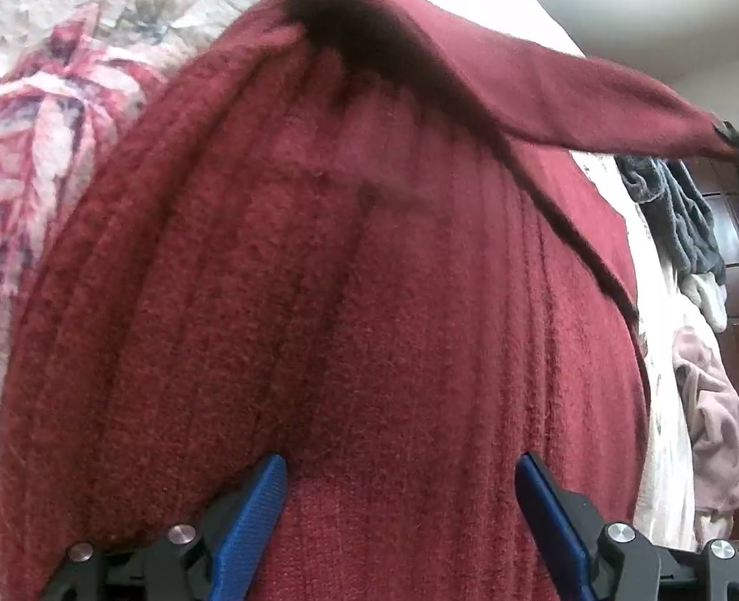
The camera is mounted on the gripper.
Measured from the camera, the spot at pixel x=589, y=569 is 2.1in away.
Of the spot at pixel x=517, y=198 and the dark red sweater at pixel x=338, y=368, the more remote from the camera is the spot at pixel x=517, y=198.
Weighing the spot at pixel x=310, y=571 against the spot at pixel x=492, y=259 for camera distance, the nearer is the spot at pixel x=310, y=571.
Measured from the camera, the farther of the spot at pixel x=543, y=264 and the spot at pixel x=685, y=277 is the spot at pixel x=685, y=277.
